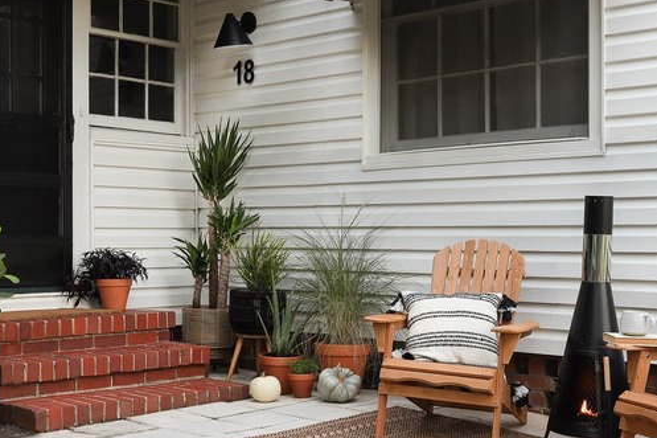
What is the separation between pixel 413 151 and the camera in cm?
615

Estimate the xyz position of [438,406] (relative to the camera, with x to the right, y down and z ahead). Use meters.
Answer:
(0.66, 1.12, 5.77)

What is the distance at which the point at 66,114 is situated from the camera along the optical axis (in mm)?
6824

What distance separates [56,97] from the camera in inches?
268

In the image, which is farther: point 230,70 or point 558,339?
point 230,70

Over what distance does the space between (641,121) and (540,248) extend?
0.91m

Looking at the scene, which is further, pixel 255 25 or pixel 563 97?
pixel 255 25

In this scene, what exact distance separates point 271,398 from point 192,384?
1.82 ft

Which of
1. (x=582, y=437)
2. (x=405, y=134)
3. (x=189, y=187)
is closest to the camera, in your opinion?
(x=582, y=437)

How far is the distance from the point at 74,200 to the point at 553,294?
340 centimetres

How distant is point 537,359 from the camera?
5566 mm

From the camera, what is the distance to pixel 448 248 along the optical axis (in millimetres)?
5661

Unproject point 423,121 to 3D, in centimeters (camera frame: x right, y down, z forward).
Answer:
(62, -63, 628)

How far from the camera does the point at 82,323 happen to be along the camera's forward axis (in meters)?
6.16

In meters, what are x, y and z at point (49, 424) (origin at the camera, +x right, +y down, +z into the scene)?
(-1.45, 1.07, 5.09)

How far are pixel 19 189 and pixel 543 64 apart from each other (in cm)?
354

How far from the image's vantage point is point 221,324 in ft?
21.9

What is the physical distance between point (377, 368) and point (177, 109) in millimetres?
2677

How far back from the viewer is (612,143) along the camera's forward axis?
17.0 ft

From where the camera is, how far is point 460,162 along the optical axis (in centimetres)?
585

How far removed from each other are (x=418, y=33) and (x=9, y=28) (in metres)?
2.75

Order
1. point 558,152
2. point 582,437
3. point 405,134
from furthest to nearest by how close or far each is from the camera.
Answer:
point 405,134 → point 558,152 → point 582,437

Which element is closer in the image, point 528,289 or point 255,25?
point 528,289
